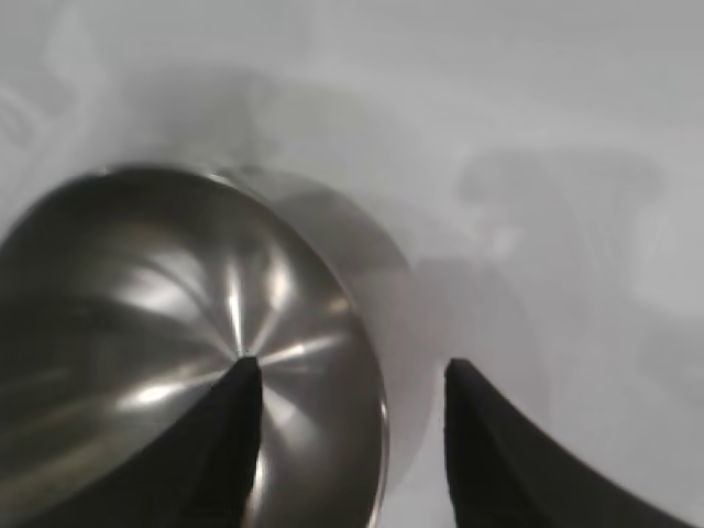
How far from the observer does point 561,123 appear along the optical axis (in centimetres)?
31.1

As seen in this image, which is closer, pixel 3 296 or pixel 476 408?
pixel 476 408

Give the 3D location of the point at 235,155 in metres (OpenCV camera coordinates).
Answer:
(-0.080, -0.065, 0.378)

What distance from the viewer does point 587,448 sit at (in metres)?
0.298

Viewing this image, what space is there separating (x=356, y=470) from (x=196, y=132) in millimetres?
244

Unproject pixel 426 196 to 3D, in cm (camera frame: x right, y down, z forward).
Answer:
(4.2, -3.3, 33.3)

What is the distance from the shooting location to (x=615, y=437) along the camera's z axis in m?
0.294

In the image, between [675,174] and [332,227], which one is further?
[332,227]

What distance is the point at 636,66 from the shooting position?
0.301 meters

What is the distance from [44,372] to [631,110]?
378mm

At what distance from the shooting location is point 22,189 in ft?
1.416

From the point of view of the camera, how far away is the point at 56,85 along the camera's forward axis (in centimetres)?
42.6

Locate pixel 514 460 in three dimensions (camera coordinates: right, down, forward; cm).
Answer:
(2.3, 3.0, 8.3)

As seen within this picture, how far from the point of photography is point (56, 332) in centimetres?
36.1

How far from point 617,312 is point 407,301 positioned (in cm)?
11.2

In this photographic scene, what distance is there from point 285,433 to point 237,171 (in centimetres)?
17.2

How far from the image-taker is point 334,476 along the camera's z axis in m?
0.337

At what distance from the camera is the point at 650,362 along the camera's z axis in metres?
0.290

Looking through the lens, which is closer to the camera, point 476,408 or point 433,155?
point 476,408

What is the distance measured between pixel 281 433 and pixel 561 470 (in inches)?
11.37

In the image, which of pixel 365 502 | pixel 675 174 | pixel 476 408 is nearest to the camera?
pixel 476 408

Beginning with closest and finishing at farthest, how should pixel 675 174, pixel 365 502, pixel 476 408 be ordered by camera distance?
pixel 476 408 < pixel 675 174 < pixel 365 502
